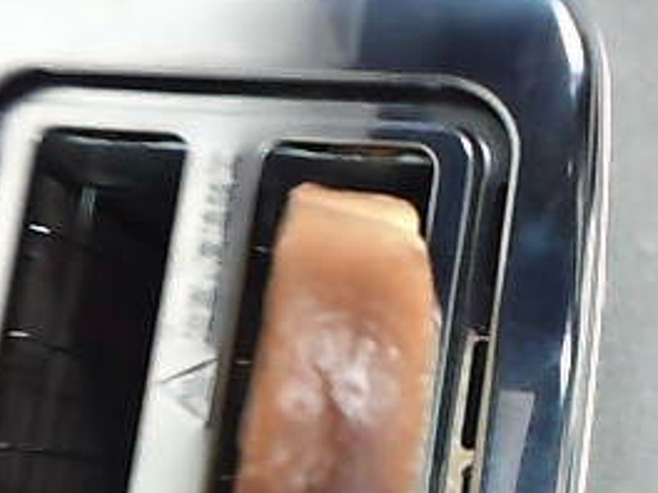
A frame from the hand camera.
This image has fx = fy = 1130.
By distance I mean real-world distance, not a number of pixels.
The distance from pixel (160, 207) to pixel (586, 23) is 11.0 cm.
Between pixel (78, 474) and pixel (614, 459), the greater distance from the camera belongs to pixel (614, 459).
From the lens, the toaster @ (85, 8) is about 25.8 cm away.
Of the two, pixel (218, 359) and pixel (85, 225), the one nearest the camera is pixel (218, 359).
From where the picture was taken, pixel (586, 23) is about 23.3 cm away.
